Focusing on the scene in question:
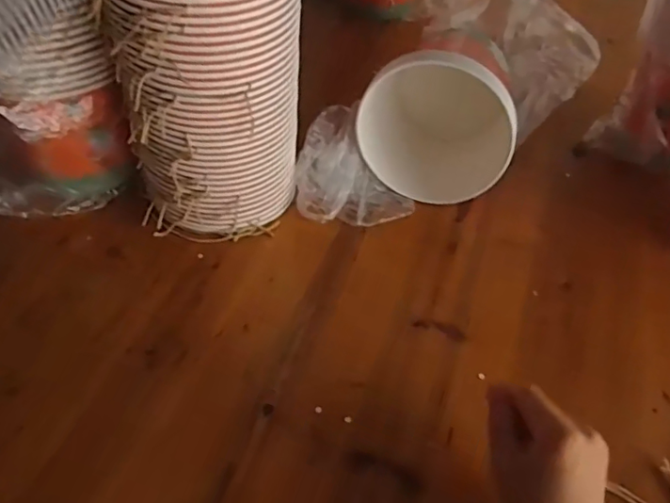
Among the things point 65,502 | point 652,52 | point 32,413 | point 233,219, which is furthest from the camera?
point 652,52

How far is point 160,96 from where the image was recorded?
0.478m

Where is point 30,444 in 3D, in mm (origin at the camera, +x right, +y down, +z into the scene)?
(-239, 151, 438)

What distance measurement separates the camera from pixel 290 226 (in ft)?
1.995

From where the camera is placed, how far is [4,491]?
1.351ft

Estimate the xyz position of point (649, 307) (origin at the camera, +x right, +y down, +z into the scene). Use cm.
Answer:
(31.5, 5.6, 55.8)

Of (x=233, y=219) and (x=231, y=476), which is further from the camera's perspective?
(x=233, y=219)

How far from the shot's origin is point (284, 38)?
506 mm

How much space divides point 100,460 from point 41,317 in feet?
0.503

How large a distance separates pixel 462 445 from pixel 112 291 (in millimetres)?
351

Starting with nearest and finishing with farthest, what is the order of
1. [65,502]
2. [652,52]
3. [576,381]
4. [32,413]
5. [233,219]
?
1. [65,502]
2. [32,413]
3. [576,381]
4. [233,219]
5. [652,52]

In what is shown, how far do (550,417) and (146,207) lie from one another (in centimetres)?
44.4

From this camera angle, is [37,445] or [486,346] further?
[486,346]

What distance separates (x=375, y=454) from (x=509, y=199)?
0.356 metres

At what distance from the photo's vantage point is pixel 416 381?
0.487m

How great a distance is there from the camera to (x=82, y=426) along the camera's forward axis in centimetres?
45.2

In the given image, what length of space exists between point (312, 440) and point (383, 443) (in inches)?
2.21

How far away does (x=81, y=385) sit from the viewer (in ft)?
1.558

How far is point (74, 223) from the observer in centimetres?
58.3

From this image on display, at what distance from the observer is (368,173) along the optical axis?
0.634m

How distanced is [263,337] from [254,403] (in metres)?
0.066

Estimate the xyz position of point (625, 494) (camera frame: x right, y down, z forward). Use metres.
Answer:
(0.228, 0.191, 0.437)
